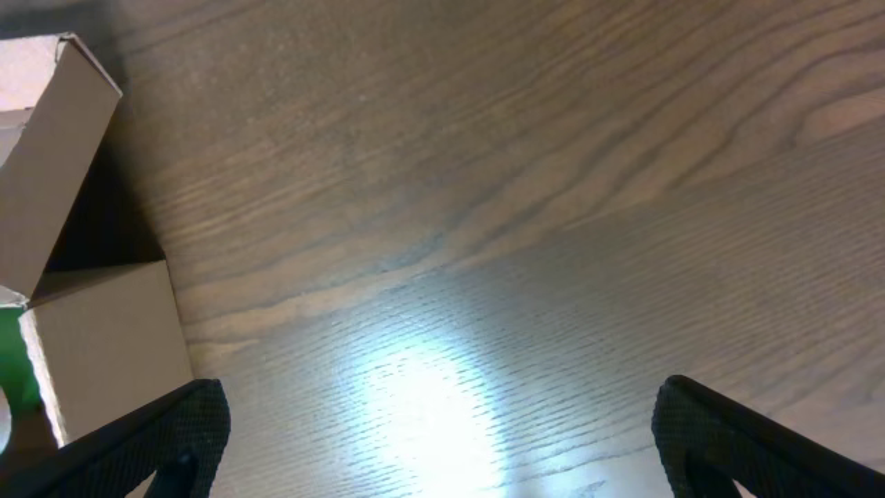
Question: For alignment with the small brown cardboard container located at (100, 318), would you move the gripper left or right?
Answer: Easy: left.

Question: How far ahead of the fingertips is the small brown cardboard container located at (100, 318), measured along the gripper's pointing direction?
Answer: The small brown cardboard container located at (100, 318) is 12.5 centimeters ahead.

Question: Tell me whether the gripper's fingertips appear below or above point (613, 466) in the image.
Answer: In the image, the gripper's fingertips are above point (613, 466).

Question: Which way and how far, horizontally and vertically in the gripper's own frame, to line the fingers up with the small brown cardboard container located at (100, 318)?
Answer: To line the gripper up with the small brown cardboard container located at (100, 318) in its own frame, it should move 18.0 centimeters left and 6.1 centimeters down.

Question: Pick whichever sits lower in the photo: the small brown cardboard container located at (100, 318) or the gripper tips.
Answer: The gripper tips are lower in the photo.

